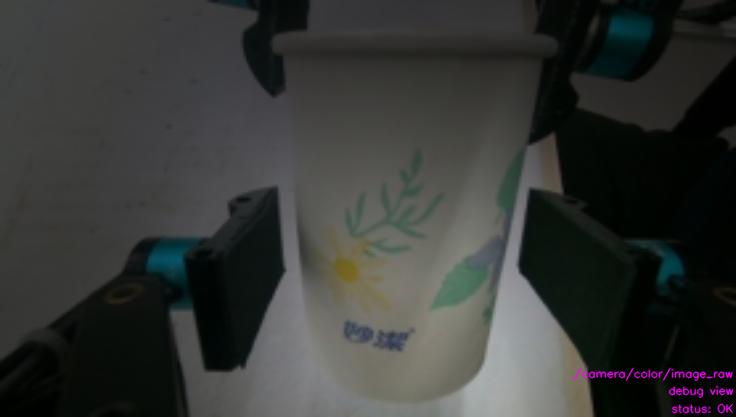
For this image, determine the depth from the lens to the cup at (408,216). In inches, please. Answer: Around 2.6 in.
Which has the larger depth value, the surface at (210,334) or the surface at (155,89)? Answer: The surface at (155,89).
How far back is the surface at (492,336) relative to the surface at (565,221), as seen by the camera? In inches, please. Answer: Just about 3.1 in.
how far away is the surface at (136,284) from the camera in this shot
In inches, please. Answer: Estimated at 2.5 in.
